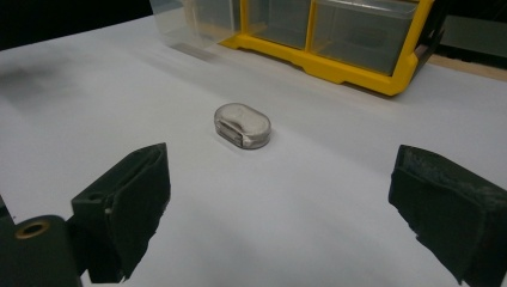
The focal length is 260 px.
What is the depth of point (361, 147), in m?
0.253
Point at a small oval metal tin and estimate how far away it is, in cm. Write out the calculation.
Location: (242, 126)
Edges: (215, 111), (268, 140)
Size in pixels = √((268 - 215)² + (140 - 111)²) = 60 px
Physical size ≈ 6.4 cm
Distance from the camera = focal length · physical size / size in pixels = 260 · 6.4 / 60 = 27.7 cm
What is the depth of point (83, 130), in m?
0.280
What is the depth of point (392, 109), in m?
0.301
